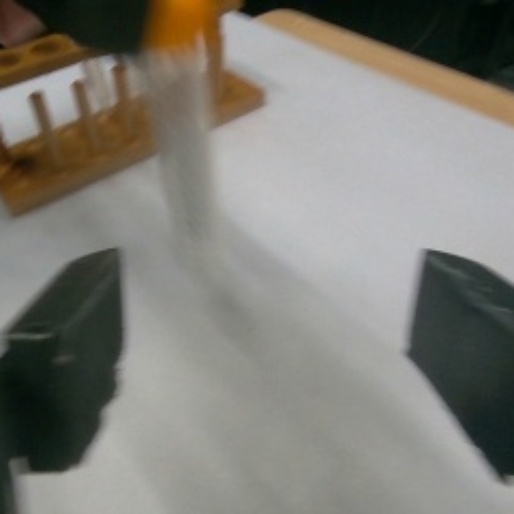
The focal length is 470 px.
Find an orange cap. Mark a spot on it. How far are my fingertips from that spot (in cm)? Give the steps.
Where the fingertips would meet: pixel (258, 283), depth ~ 11.2 cm
Orange cap: pixel (187, 26), depth ~ 10.5 cm
Ahead = object depth - fingertip depth = 10.5 - 11.2 = -0.7 cm
Right of the fingertips ~ -1.7 cm
Down from the fingertips ~ -5.8 cm
Straight-line distance = sqrt(ahead**2 + right**2 + down**2) = sqrt((-0.7)**2 + (-1.7)**2 + (-5.8)**2) = 6.1 cm
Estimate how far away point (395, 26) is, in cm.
140.0
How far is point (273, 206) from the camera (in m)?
0.331
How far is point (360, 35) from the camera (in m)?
1.437
